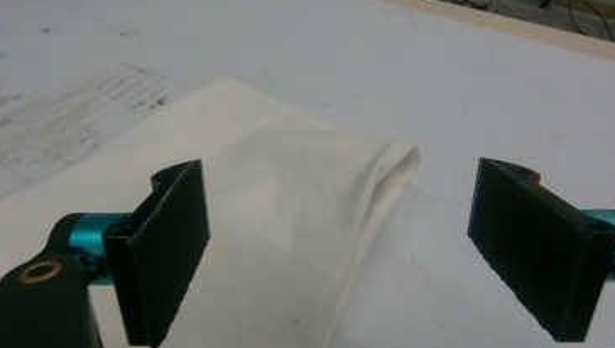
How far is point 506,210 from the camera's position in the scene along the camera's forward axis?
0.297ft

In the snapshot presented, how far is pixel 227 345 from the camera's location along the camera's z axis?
0.149 metres

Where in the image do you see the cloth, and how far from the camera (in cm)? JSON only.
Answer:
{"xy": [266, 201], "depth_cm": 20.2}

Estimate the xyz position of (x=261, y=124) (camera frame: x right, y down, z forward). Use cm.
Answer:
(-3.2, -3.4, 25.1)

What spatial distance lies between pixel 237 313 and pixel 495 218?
0.113m

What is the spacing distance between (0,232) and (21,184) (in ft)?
0.110

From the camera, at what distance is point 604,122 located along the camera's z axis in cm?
25.9

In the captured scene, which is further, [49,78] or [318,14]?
[318,14]

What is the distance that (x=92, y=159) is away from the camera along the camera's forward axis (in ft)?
0.727

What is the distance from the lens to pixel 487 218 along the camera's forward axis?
3.86 inches

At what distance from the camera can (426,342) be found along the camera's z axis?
0.153 metres

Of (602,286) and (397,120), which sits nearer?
(602,286)

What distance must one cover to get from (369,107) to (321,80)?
4.8 centimetres

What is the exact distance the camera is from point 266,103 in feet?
0.874

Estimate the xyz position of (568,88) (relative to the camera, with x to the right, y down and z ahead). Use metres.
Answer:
(0.202, -0.066, 0.287)

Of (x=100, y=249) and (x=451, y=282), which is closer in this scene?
(x=100, y=249)

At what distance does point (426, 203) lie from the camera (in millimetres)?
205

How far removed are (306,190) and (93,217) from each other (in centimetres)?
13.9
